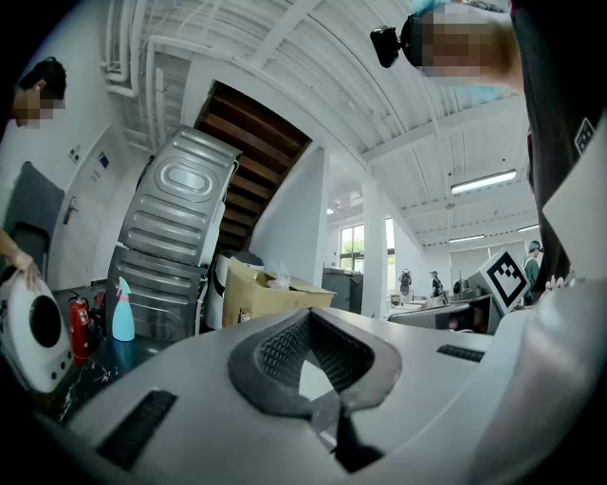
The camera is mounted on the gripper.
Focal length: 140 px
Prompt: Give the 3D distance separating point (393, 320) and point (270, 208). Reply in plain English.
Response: Measured in 3D, the distance from point (393, 320) to point (270, 208) is 218 centimeters.

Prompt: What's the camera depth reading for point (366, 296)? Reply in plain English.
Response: The camera's distance to point (366, 296) comes out to 160 centimeters.

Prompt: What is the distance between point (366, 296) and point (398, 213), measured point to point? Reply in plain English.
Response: Measured in 3D, the distance from point (366, 296) to point (398, 213) is 214 centimeters.

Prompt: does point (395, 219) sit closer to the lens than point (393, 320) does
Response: no

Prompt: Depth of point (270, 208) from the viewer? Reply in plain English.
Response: The estimated depth of point (270, 208) from the camera is 214 centimeters.

